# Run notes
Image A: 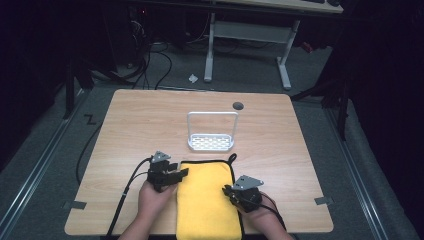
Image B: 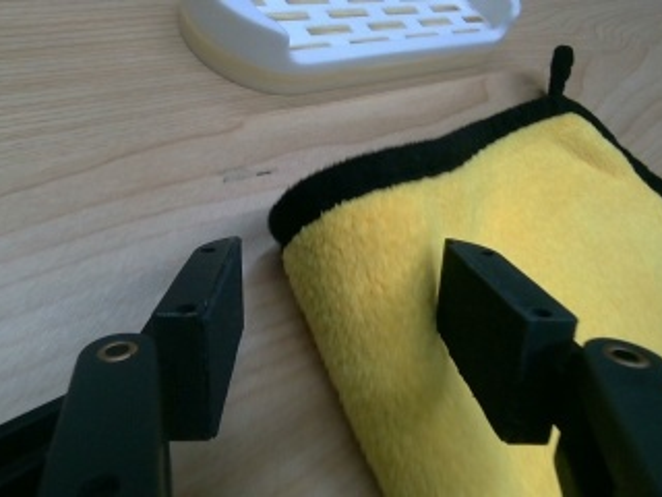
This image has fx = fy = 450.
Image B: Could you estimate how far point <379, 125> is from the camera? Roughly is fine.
7 inches
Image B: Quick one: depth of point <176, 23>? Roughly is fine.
6 inches
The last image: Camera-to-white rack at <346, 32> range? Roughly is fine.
7 inches
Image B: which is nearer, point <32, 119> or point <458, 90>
point <32, 119>
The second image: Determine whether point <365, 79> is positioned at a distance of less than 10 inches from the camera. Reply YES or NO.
YES
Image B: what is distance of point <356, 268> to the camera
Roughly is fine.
4 inches
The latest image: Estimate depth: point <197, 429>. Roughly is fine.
3 inches
